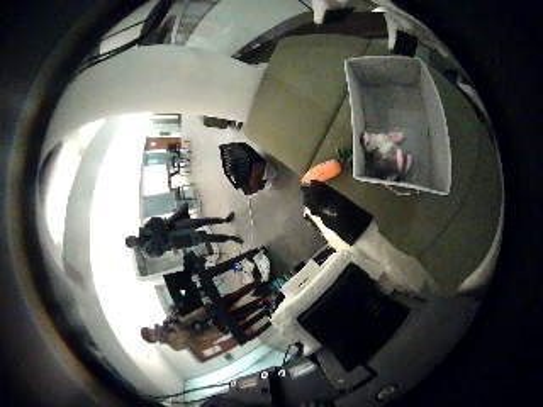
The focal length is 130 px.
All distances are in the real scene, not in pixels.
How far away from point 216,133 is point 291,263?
8.916 feet

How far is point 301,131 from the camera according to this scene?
52.3cm

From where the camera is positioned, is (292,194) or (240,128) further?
(240,128)

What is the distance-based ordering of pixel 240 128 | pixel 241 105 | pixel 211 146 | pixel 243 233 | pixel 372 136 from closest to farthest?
pixel 372 136
pixel 241 105
pixel 240 128
pixel 243 233
pixel 211 146

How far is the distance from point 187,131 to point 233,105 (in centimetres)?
594.1

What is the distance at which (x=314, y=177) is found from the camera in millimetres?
446

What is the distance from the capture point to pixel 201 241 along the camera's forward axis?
5.337ft

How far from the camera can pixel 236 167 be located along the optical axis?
97.6 centimetres

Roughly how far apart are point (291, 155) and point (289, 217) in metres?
0.765

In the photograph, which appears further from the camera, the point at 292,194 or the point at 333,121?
the point at 292,194

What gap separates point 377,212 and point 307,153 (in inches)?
14.26

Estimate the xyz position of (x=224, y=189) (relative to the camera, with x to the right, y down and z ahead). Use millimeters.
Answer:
(-816, -216, 2274)

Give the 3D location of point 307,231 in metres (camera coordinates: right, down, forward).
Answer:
(0.348, 0.276, 1.106)

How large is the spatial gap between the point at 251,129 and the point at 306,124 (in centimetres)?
40.6

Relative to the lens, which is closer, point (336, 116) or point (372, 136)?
point (372, 136)

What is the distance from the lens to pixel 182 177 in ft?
16.620

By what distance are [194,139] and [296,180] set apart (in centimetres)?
447.2

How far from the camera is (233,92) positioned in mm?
763

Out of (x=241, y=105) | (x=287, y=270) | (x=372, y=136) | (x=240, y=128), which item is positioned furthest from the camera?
(x=240, y=128)

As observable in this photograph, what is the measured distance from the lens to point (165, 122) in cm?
505.8

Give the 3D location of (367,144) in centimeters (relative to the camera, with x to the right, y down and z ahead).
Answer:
(28.5, -16.3, 29.5)

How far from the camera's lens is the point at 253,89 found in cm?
82.1

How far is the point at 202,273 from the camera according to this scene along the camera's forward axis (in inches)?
38.63
